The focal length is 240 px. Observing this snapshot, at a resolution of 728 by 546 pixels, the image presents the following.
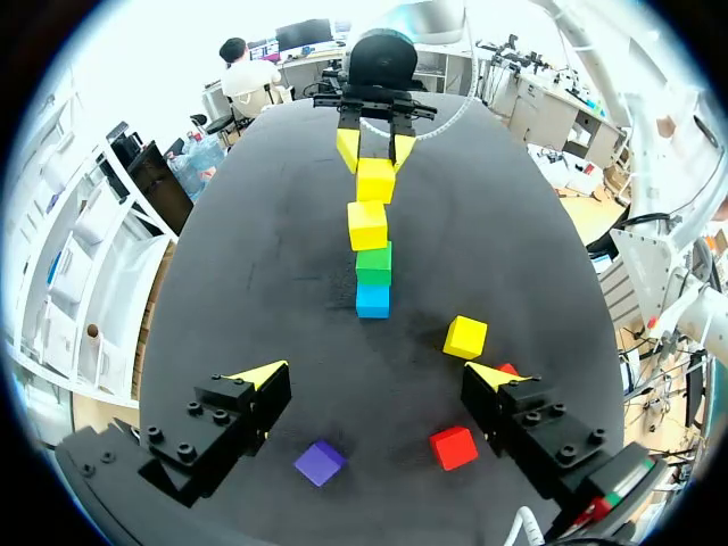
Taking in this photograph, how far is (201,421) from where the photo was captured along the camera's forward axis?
0.048 m

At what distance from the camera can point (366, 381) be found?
211 mm

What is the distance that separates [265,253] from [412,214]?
0.199 meters

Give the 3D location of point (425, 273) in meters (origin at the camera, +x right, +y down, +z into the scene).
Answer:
(0.057, -0.005, 0.265)

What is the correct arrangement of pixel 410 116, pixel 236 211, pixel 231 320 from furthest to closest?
pixel 236 211
pixel 231 320
pixel 410 116

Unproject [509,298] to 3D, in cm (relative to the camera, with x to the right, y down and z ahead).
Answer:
(15.5, 2.4, 24.6)

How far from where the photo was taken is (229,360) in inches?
8.63

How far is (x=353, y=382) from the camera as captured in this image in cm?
21.1

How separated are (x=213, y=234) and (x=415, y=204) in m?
0.311

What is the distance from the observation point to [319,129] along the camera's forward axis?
446mm

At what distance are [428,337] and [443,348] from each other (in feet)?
0.062

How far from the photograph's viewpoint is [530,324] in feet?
0.752

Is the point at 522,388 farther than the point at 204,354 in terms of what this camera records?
No

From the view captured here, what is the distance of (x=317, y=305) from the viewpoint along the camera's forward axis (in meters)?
0.250

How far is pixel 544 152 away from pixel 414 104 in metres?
1.963

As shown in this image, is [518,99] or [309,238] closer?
[309,238]

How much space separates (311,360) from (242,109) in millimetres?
2140

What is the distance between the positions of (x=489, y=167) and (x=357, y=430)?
1.452 feet

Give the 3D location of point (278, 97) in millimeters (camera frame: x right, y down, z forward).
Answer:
(-823, -1539, 1482)

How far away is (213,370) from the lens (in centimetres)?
21.2

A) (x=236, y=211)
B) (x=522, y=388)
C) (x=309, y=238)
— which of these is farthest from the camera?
(x=236, y=211)

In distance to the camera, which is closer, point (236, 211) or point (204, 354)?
point (204, 354)

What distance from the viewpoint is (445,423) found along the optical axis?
7.38 inches
